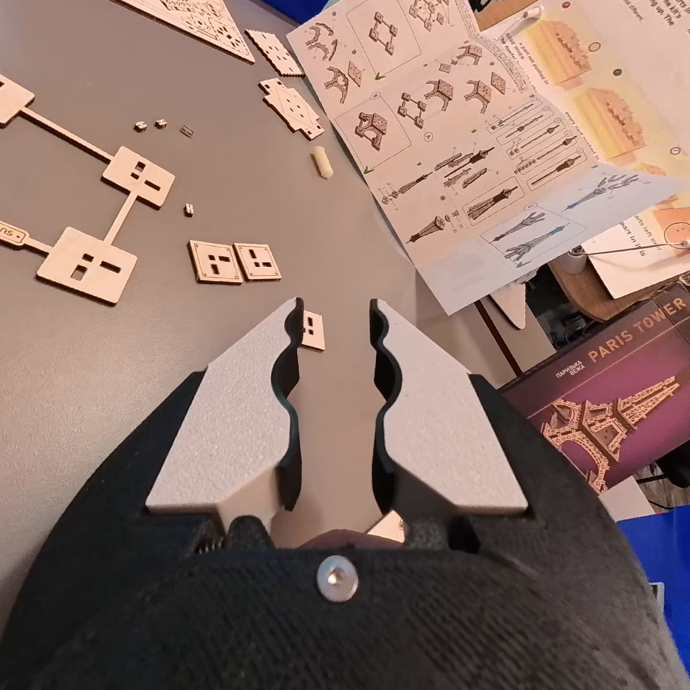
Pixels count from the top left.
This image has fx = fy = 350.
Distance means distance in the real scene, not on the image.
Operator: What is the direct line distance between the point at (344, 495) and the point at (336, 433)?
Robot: 1.1 in
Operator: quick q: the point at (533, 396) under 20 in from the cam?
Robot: yes
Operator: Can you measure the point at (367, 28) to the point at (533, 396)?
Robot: 14.3 in
